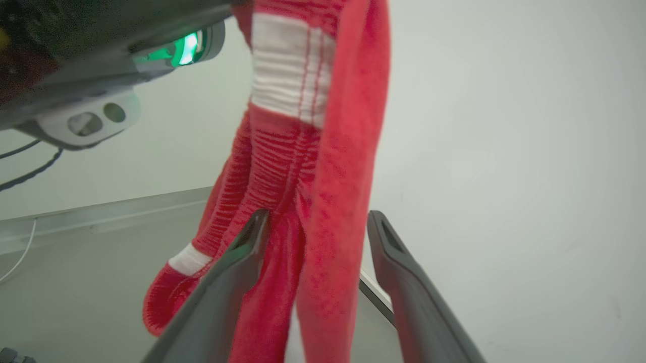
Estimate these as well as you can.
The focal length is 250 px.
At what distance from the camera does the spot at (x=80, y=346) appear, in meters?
approximately 0.395 meters

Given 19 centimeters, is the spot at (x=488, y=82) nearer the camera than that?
no

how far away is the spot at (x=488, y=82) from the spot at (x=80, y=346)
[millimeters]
approximately 817 millimeters

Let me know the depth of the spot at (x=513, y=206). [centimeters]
approximately 41.0 centimeters

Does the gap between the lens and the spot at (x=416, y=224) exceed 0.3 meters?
yes

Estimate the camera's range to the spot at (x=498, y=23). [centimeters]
approximately 36.2 centimeters

